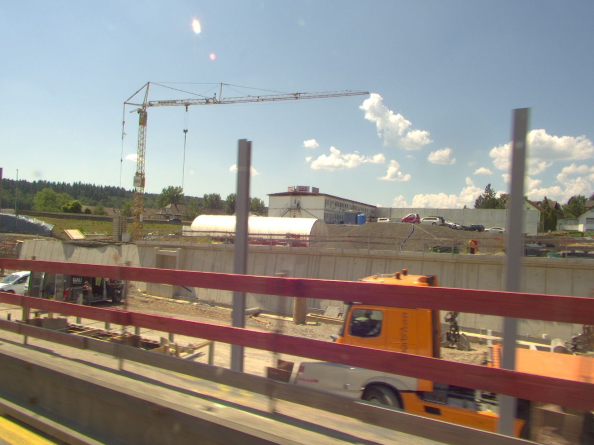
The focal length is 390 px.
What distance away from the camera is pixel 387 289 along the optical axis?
10.2m

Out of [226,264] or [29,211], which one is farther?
[29,211]

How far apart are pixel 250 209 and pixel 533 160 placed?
5200 millimetres

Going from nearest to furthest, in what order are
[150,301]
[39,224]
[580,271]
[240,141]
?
[240,141] < [580,271] < [150,301] < [39,224]

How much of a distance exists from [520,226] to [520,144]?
47.6 inches

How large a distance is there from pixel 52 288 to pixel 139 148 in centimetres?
4169

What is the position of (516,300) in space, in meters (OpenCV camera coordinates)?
(3.35, 1.15, 6.11)

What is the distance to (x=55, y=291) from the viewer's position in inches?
852

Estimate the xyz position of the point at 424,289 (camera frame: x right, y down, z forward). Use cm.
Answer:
(316, 161, 984)

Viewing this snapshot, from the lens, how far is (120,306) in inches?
996

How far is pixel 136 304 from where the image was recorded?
2695 centimetres

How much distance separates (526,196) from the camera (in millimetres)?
6121

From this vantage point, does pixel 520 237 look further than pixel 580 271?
No

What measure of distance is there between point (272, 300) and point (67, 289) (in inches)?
588

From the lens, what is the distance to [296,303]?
28.0m

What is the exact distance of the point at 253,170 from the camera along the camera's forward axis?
8.45 m

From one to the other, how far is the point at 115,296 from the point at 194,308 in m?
5.67

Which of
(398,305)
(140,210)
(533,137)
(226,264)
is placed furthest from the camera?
(140,210)

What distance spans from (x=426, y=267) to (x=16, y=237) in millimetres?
70159

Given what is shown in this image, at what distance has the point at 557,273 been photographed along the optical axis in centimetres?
2406

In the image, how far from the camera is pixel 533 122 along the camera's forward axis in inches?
240

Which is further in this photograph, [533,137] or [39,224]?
[39,224]

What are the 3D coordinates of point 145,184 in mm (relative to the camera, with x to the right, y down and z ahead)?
(-24607, -5981, 61983)
